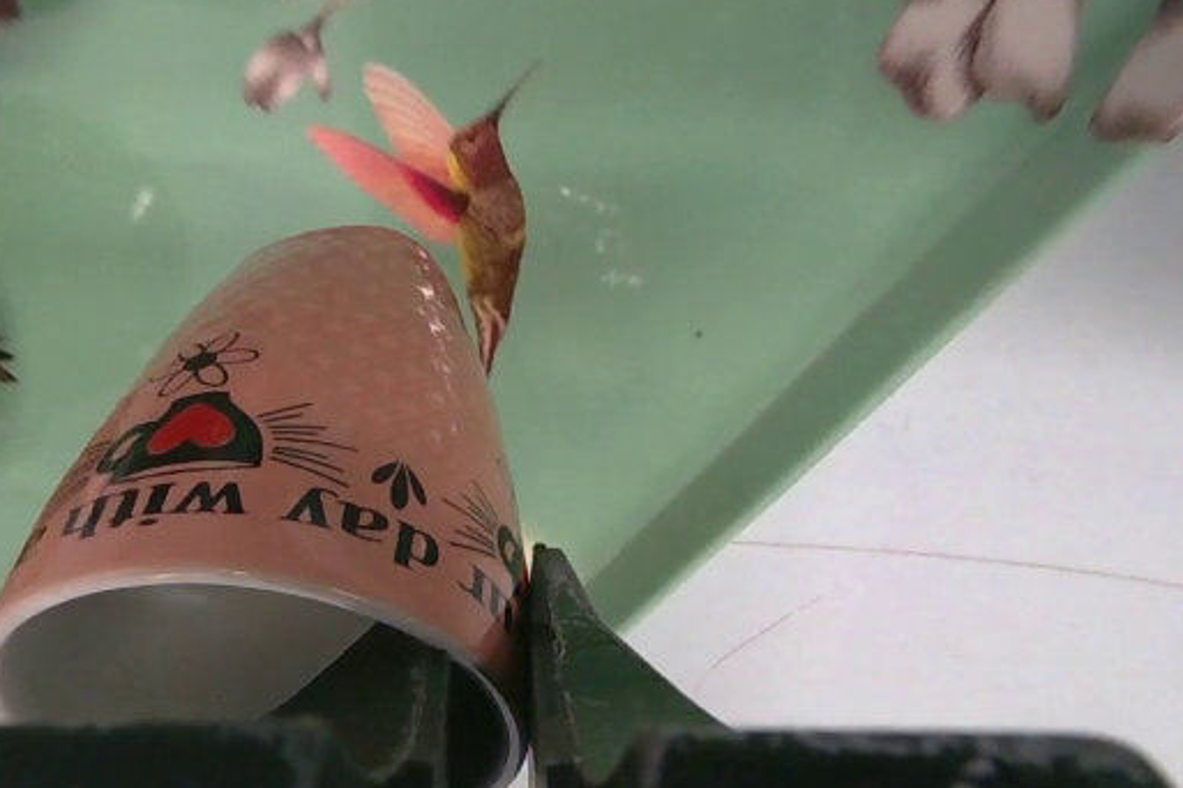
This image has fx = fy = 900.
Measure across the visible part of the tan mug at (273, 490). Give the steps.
Physical size ≈ 5.6 cm
Opposite edges: (82, 454), (519, 537)
Size in pixels = √((519 − 82)² + (537 − 454)²) = 445 px
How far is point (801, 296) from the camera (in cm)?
18.8
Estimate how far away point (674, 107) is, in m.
0.180
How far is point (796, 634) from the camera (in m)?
0.223
